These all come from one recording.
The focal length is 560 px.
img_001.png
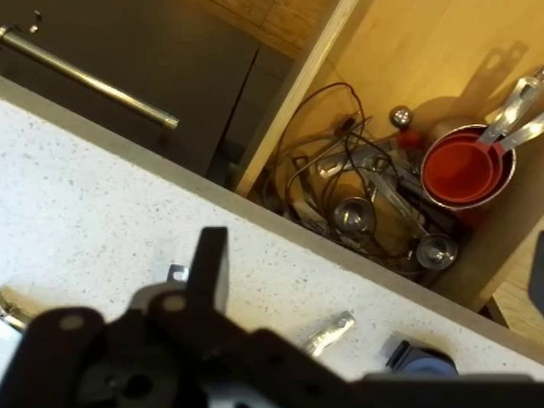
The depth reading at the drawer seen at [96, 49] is 63.2cm.
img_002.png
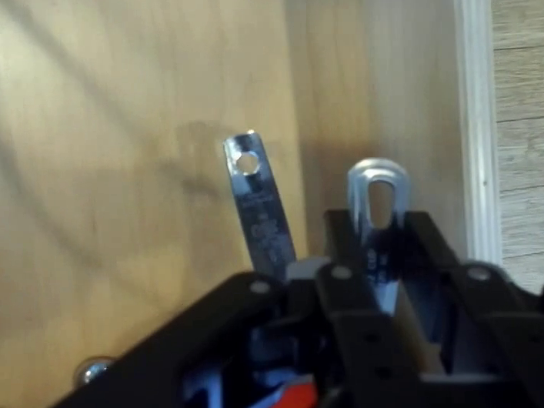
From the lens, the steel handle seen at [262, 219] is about 21.3cm away.
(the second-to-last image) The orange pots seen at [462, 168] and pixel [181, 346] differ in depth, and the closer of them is pixel [181, 346].
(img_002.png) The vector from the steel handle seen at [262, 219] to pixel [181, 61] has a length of 8.1cm.
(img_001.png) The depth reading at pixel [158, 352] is 11.2cm.
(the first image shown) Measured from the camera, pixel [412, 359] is 48.1cm away.
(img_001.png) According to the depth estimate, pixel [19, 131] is 42.4cm from the camera.
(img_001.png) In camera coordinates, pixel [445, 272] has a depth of 62.5cm.
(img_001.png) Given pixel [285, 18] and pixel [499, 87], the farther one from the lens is pixel [285, 18].
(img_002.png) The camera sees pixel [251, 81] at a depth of 24.8cm.
